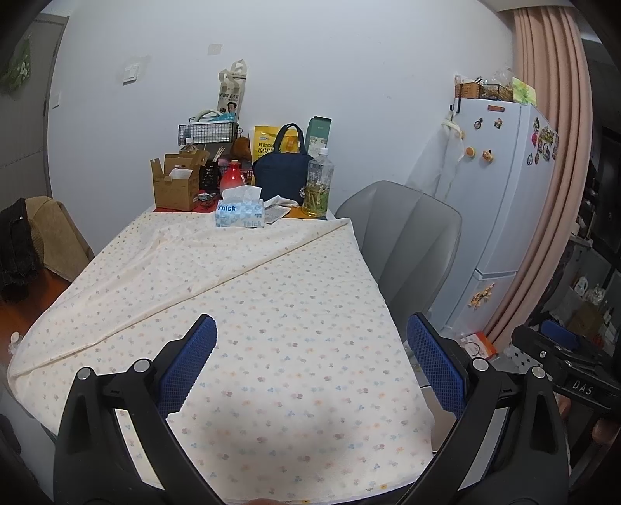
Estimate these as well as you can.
Is there a tissue box in view? -> yes
Can you see the floral cloth? -> yes
